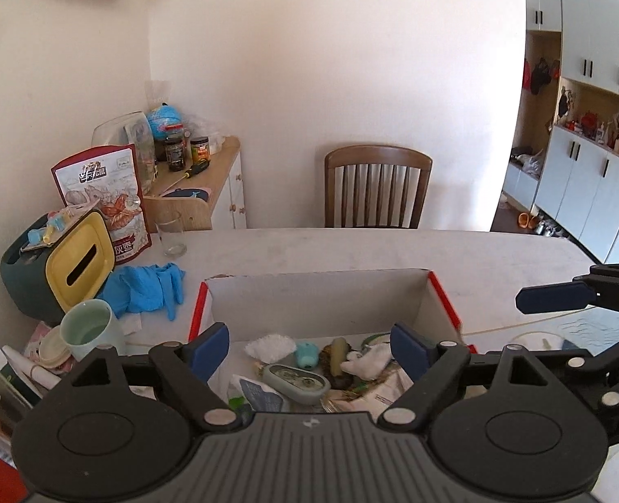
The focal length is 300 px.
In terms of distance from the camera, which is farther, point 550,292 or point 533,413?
point 550,292

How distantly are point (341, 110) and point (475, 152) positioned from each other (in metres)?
0.670

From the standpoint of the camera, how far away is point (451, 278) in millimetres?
510

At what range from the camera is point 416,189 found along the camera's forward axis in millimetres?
1218

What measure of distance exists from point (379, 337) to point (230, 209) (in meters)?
0.670

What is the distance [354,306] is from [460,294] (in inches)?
8.84

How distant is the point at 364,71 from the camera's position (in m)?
1.008

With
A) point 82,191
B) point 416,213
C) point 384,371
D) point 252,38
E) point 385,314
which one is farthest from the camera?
point 416,213

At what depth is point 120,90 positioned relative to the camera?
72.9cm

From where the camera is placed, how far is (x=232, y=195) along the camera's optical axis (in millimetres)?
962

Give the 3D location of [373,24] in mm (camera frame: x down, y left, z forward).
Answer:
(-857, -242, 898)

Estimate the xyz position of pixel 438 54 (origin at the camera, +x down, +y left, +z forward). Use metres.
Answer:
(-0.799, -0.521, 0.964)

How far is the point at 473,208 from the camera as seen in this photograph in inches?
54.99

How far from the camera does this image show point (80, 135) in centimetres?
56.3

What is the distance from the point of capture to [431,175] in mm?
1279

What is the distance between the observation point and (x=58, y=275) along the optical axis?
1.079 feet

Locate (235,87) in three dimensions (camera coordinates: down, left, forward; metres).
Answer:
(-0.617, 0.277, 1.006)

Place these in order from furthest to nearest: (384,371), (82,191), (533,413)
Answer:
(82,191) > (384,371) > (533,413)

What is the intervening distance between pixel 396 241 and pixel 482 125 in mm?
988

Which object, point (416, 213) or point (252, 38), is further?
point (416, 213)

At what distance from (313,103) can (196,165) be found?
0.518 meters

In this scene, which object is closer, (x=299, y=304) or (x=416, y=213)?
(x=299, y=304)

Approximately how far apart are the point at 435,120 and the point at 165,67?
1118 millimetres
